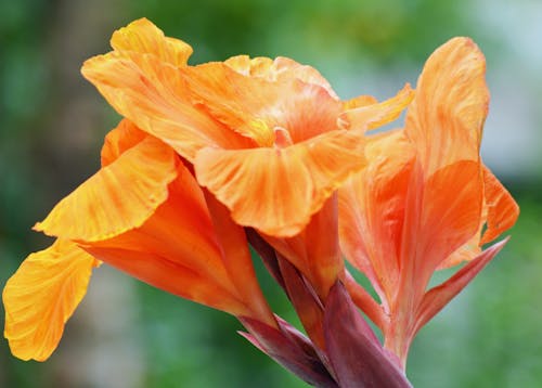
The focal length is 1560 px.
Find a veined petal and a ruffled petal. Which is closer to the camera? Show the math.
Veined petal: pixel (185, 253), depth: about 47.4 cm
Ruffled petal: pixel (281, 179), depth: about 42.6 cm
Comparison: 42.6 < 47.4
Closer: ruffled petal
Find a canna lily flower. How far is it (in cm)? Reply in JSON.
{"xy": [248, 136], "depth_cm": 45.7}
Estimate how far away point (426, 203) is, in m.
0.493
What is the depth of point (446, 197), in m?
0.488
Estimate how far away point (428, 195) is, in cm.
49.0
